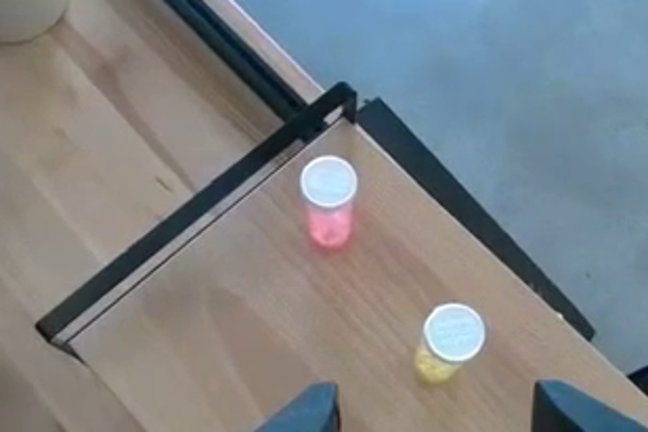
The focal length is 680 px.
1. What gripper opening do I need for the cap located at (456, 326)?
2.7 cm
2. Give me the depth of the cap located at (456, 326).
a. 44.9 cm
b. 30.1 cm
b.
